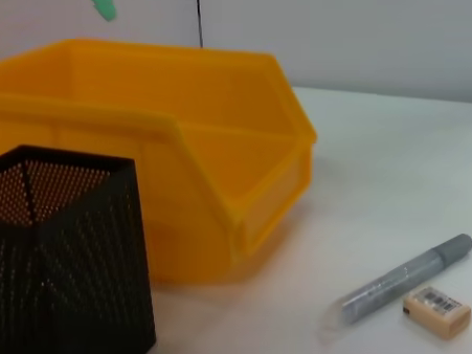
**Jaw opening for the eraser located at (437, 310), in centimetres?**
2.3 centimetres

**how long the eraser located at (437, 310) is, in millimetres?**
36 millimetres

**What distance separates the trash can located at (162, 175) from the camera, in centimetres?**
37.3 centimetres

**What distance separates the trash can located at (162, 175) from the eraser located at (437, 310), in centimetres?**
17.6 centimetres

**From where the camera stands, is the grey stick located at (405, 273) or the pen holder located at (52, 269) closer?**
The pen holder

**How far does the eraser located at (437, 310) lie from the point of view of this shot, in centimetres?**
36.4 centimetres

